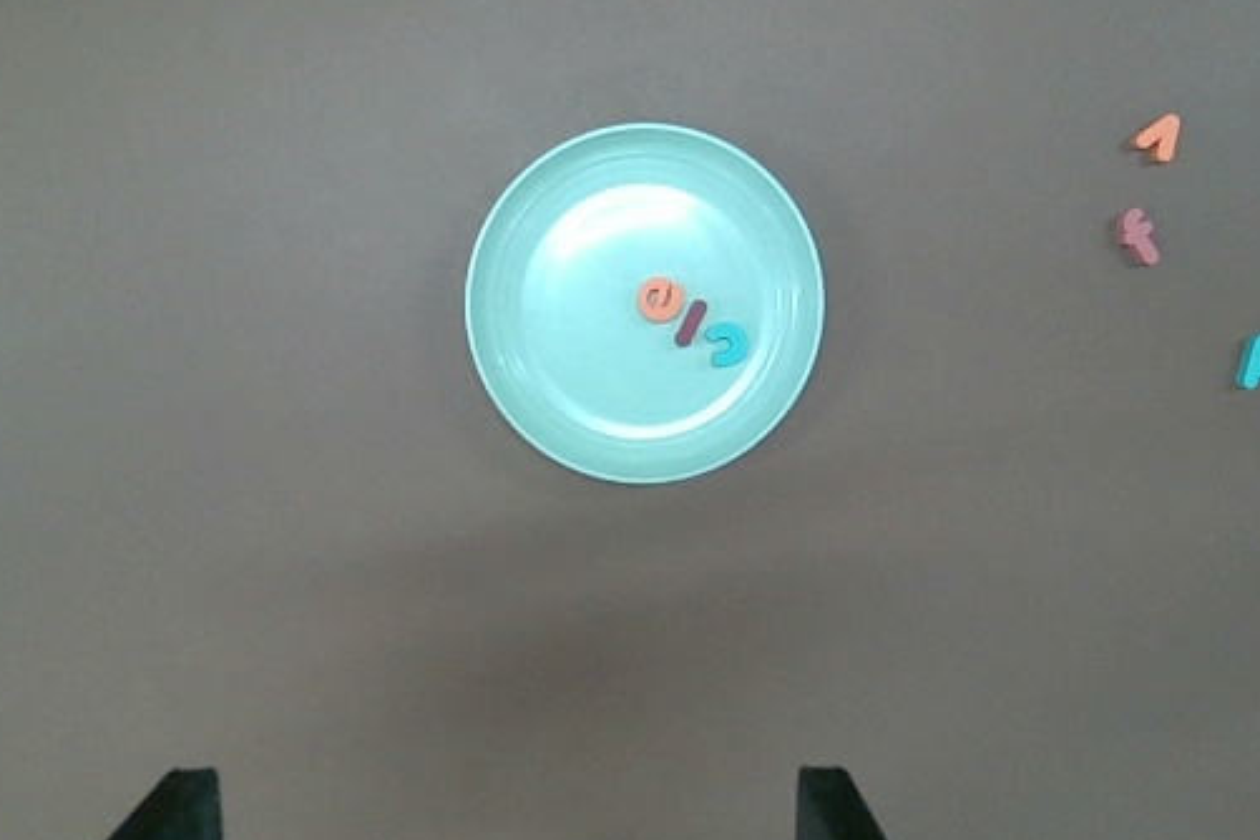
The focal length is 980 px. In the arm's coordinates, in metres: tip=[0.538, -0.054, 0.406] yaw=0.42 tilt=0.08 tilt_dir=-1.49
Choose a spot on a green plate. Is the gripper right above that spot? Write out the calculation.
Green plate: at (592, 373)
Going straight down, the gripper lands at: (573, 418)
Error right in the image ≈ 0.011 m
Error up in the image ≈ 0.026 m
Image right, in the arm's axes = (cos(yaw), sin(yaw)) = (cos(0.42), sin(0.42)) = (0.913, 0.408)
Image up, in the arm's axes = (-sin(yaw), cos(yaw)) = (-0.408, 0.913)
Move = error right · image right + error up · image up = 0.011 · (0.913, 0.408) + 0.026 · (-0.408, 0.913) = (-0.001, 0.028) m
New position = tip + move = (0.538, -0.054) + (-0.001, 0.028) = (0.537, -0.026) m
Distance to move = √((-0.001)² + 0.028²) = 0.028 m
Lined up (within 0.02 m)? 0.028 ≥ 0.02, so no
